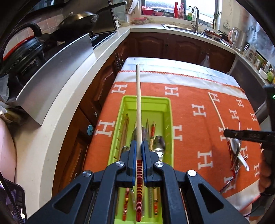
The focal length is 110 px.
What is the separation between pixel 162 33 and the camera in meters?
0.665

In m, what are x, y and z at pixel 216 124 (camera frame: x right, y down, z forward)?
(0.244, 0.023, 0.255)

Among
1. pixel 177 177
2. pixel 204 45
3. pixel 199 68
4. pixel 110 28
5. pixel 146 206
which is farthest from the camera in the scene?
pixel 204 45

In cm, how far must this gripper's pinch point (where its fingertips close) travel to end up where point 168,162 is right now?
9.4

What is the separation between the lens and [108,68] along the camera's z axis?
1.496 feet

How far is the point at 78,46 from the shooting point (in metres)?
0.251

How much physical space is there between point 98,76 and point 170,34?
2.472ft

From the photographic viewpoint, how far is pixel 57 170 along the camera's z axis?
17.0cm

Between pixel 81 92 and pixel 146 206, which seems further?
pixel 81 92

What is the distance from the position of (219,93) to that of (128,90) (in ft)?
1.203

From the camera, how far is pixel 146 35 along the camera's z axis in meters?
0.705

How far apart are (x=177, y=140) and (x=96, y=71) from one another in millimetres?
315

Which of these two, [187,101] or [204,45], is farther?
[204,45]

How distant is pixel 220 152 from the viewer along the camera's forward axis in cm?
20.8

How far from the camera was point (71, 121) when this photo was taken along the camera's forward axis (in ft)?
0.791

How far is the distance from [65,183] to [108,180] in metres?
0.259

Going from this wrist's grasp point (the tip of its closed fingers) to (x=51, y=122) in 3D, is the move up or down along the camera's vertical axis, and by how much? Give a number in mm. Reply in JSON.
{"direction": "up", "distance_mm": 25}

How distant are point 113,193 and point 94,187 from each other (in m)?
0.021

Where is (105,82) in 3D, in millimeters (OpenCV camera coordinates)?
(-142, -153, 438)

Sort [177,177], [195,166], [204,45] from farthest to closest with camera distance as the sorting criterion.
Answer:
[204,45] > [195,166] > [177,177]

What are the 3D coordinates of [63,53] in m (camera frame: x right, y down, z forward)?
(-0.201, -0.175, 0.197)

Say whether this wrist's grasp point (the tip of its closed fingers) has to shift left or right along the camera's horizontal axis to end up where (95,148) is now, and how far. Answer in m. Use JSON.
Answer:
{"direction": "left", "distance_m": 0.100}

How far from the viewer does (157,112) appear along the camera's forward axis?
284mm

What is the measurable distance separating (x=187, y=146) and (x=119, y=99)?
0.764 feet

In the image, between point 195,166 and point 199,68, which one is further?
point 199,68

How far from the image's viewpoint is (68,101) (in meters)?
0.197

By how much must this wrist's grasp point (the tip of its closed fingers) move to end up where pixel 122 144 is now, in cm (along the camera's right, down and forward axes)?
(-3.2, 2.6, 10.1)
